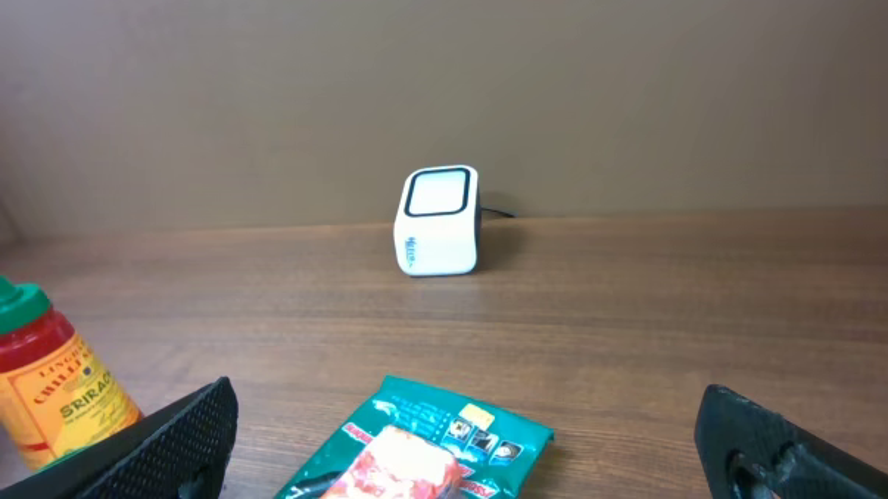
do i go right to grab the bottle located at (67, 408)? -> no
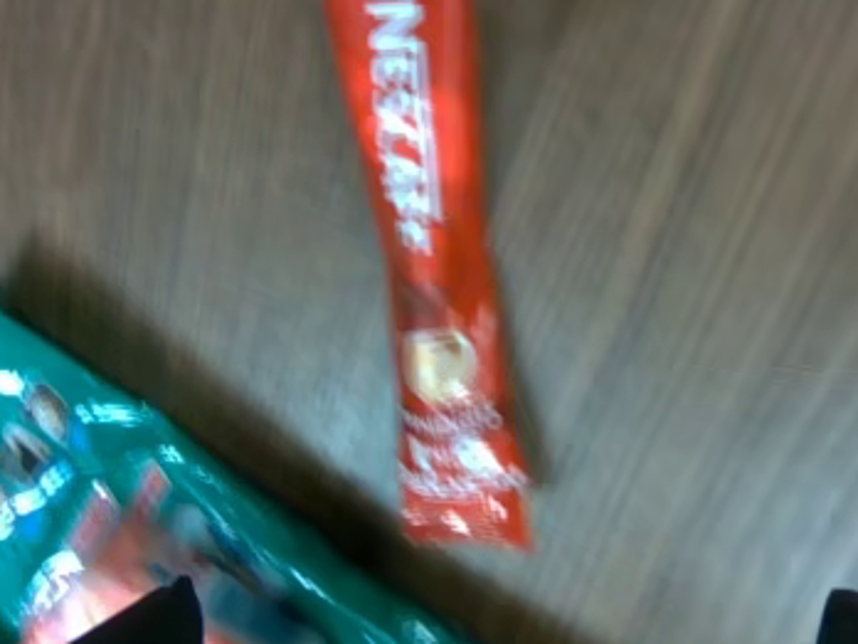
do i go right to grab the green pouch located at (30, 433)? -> no
